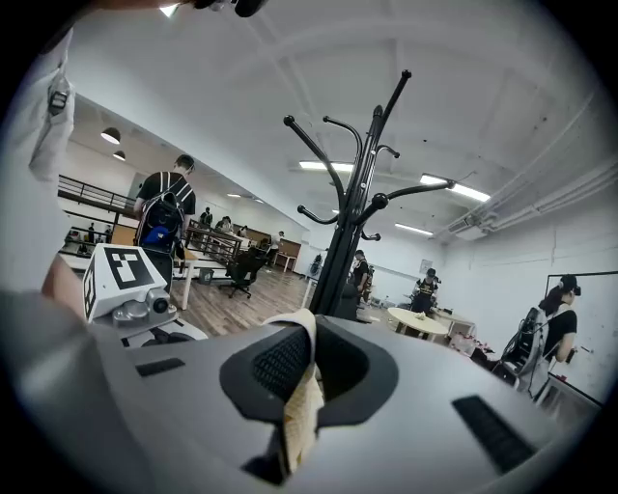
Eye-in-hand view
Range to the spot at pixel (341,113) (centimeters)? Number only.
197.6

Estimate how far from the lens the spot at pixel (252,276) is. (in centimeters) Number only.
257.4

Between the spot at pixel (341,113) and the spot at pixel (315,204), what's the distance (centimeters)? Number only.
387.8

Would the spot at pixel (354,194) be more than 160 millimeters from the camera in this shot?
Yes

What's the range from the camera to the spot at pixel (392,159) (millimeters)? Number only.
2551

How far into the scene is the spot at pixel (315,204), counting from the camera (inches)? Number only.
228.0

